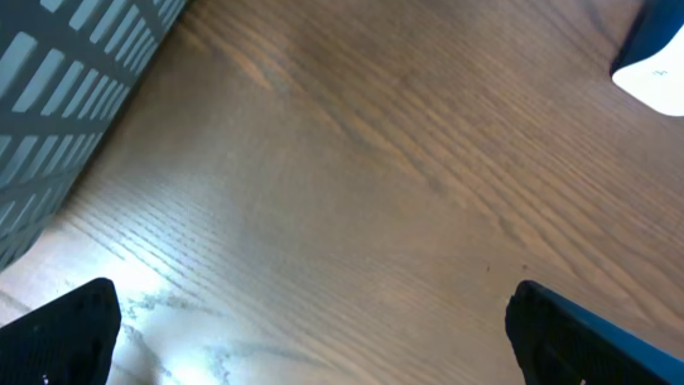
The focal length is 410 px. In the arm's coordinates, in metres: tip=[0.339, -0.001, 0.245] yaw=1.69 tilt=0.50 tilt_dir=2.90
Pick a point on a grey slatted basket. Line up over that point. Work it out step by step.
Grey slatted basket: at (20, 81)
Going straight down, the gripper lands at: (252, 200)
Error right in the picture ≈ -0.091 m
Error up in the picture ≈ 0.060 m
Picture right, in the arm's axes = (cos(yaw), sin(yaw)) = (cos(1.69), sin(1.69)) = (-0.119, 0.993)
Picture up, in the arm's axes = (-sin(yaw), cos(yaw)) = (-0.993, -0.119)
Move = error right × picture right + error up × picture up = -0.091 × (-0.119, 0.993) + 0.060 × (-0.993, -0.119) = (-0.049, -0.098) m
Goal = tip + move = (0.339, -0.001) + (-0.049, -0.098) = (0.290, -0.099) m
Length of the move = √((-0.049)² + (-0.098)²) = 0.110 m
Lined up to begin with (within 0.02 m)? 0.110 ≥ 0.02, so no
